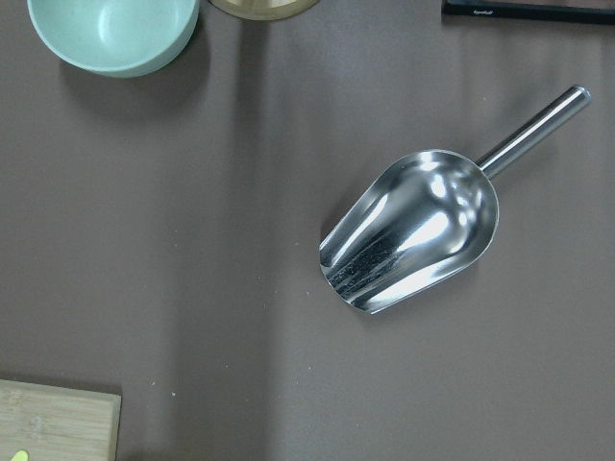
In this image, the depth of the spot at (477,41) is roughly 388 mm.
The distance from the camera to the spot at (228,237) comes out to 386 mm.
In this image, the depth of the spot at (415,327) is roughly 376 mm.
